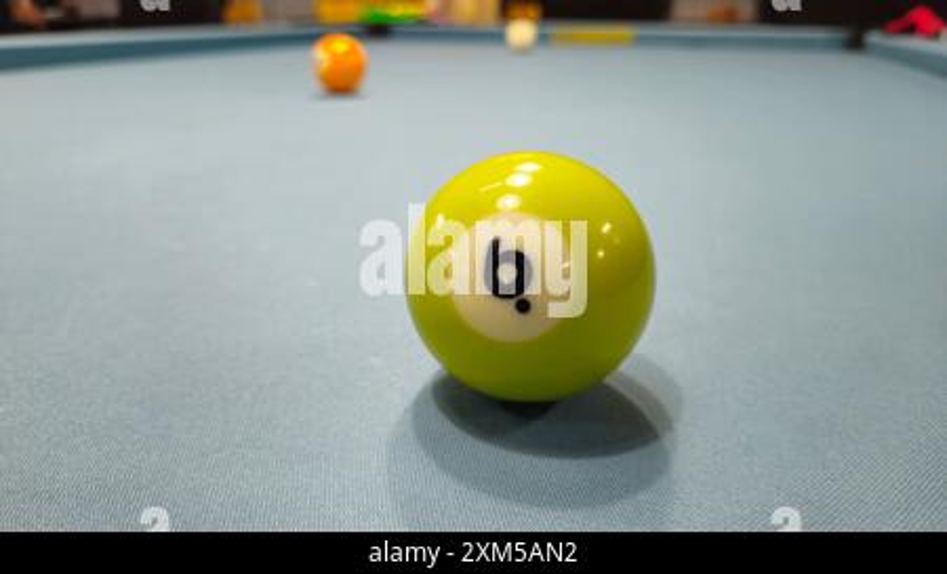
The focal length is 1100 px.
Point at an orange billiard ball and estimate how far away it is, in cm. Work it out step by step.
Position in the image: (339, 62)
Edges: (329, 34), (350, 91)
Apparent size = √((350 - 329)² + (91 - 34)²) = 61 px
Real size ≈ 5.1 cm
Depth = focal length × real size / apparent size = 1100 × 5.1 / 61 = 92.0 cm
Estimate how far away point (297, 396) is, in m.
0.340
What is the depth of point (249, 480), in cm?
29.8
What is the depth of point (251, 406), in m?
0.333
